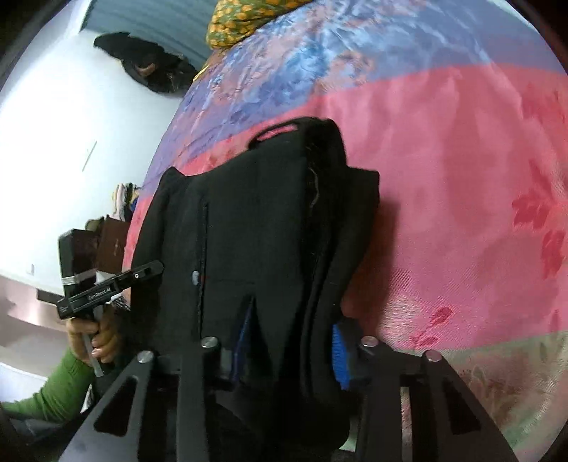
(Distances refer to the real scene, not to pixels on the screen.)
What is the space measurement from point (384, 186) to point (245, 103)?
0.32m

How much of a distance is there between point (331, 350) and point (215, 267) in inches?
3.59

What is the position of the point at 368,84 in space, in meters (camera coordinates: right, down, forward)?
(0.086, -0.166, 0.173)

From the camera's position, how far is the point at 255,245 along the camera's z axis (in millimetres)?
124

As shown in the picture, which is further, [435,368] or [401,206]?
[401,206]

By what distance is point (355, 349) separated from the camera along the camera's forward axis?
0.08 m

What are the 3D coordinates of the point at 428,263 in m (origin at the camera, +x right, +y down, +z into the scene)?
(0.081, 0.012, 0.106)

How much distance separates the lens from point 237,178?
13.7 cm

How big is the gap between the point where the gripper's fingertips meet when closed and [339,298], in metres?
0.04

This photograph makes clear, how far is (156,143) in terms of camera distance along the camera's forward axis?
6.094ft

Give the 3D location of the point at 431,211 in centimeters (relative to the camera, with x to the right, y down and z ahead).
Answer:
(8.9, -1.9, 11.2)

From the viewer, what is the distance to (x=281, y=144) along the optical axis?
4.61 inches

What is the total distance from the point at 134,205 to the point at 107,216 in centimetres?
28.1

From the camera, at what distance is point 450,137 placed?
111mm

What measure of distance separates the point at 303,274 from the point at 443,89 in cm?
20.1

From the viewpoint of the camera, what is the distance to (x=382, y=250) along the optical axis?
4.98 inches

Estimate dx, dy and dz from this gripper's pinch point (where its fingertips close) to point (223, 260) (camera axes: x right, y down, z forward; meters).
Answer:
(-0.042, -0.025, 0.009)

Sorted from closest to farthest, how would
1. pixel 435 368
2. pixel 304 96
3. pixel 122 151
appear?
1. pixel 435 368
2. pixel 304 96
3. pixel 122 151

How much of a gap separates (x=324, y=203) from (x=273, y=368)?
9.0 centimetres

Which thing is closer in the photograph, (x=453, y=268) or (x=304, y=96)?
(x=453, y=268)

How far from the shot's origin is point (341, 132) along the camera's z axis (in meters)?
0.18

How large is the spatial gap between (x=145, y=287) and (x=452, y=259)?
30.3cm

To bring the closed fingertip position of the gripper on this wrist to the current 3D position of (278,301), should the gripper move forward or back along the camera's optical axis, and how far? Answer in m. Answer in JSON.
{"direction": "back", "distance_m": 0.023}

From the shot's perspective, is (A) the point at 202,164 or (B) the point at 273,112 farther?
(A) the point at 202,164

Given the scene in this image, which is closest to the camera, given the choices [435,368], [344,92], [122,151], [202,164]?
[435,368]

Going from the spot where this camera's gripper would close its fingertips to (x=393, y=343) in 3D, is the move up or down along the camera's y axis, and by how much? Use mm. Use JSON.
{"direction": "down", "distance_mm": 21}

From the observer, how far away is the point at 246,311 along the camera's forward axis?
0.348ft
